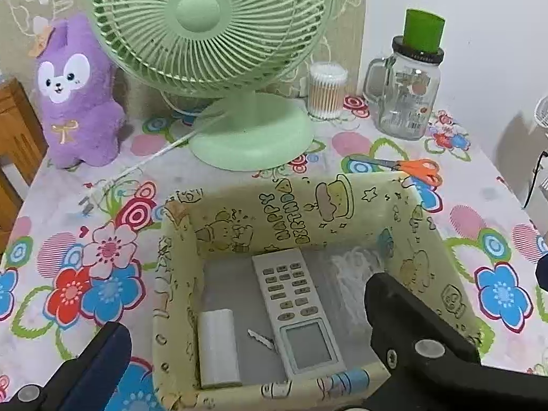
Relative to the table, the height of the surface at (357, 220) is 2 inches.
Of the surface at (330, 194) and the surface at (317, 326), the surface at (330, 194) is higher.
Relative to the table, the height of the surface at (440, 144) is 0 inches.
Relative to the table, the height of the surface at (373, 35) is 4 inches.
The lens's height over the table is 11 inches.
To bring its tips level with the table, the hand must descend 6 inches.
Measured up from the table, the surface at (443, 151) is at 0 inches.
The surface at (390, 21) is 5 inches above the table.
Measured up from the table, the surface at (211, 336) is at 2 inches.
